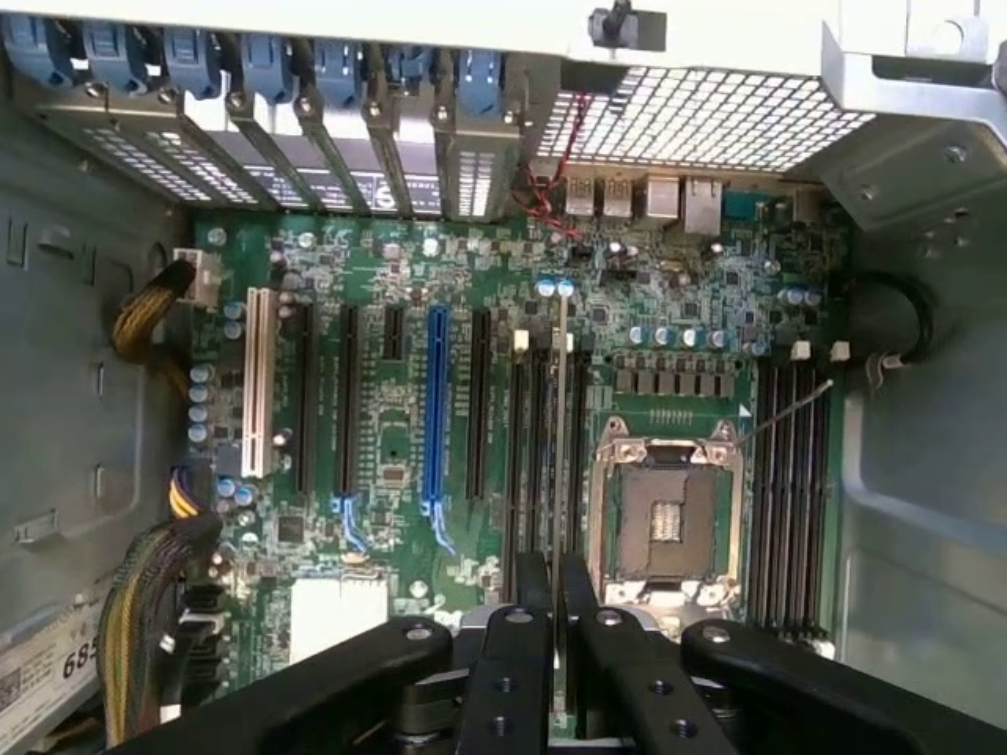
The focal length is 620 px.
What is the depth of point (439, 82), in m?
0.187
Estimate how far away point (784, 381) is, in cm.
30.6
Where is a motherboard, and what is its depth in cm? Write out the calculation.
Position in the image: (428, 401)
Edges: (190, 453), (755, 415)
Size in the image = √((755 − 190)² + (453 − 415)²) = 566 px
Actual size ≈ 27.5 cm
Distance from the camera = focal length × actual size ÷ size in the image = 620 × 27.5 ÷ 566 = 30.1 cm
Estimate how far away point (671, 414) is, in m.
0.307
